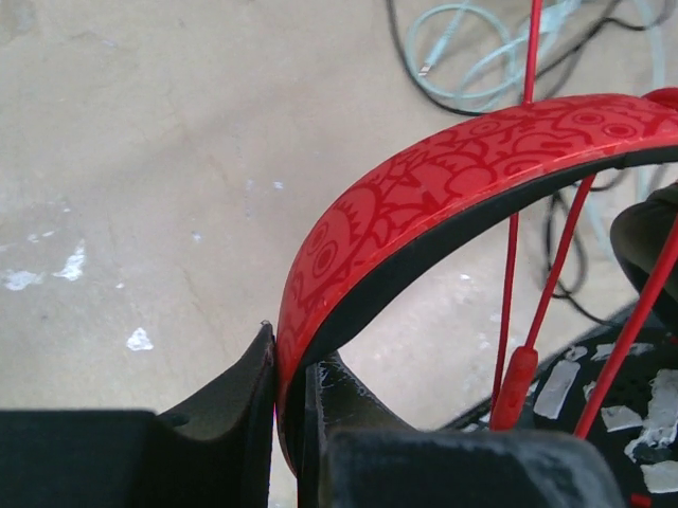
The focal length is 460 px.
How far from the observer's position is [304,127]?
0.348 m

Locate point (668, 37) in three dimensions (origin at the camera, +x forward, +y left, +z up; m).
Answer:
(0.410, -0.292, 0.192)

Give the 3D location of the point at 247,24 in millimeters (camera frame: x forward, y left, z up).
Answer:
(339, 69, 172)

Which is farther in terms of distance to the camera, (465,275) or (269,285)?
(465,275)

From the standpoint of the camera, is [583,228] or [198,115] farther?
[583,228]

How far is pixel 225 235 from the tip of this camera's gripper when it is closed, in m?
0.205

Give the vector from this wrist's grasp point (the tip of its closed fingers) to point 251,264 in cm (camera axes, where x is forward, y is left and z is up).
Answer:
(19.2, 5.3, 1.9)

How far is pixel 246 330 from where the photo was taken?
338 millimetres

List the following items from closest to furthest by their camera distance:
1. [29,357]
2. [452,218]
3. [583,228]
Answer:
[452,218], [29,357], [583,228]

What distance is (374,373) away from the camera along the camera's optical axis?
35.8cm

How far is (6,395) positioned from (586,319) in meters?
0.454

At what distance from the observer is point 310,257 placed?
113 millimetres

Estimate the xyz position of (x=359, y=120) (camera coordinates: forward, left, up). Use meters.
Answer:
(0.357, -0.016, 0.104)

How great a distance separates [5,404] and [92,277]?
0.105 meters

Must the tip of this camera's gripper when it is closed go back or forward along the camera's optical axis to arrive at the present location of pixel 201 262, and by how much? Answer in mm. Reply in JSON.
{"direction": "forward", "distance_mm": 184}

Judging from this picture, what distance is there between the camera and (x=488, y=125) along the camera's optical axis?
4.13 inches

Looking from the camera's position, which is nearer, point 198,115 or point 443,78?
point 198,115

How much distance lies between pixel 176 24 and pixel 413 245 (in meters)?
0.318

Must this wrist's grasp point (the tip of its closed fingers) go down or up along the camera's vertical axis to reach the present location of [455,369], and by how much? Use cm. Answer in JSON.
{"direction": "down", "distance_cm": 6.8}

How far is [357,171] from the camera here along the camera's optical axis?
35.6 cm

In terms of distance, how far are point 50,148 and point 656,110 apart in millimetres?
347

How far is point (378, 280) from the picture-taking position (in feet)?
0.322

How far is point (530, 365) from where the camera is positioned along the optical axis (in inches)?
6.74

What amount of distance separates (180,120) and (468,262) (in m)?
0.249

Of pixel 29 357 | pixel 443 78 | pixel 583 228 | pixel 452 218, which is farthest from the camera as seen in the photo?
pixel 583 228

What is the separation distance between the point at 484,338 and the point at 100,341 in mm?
296

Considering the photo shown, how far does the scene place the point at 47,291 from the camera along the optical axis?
0.310 m
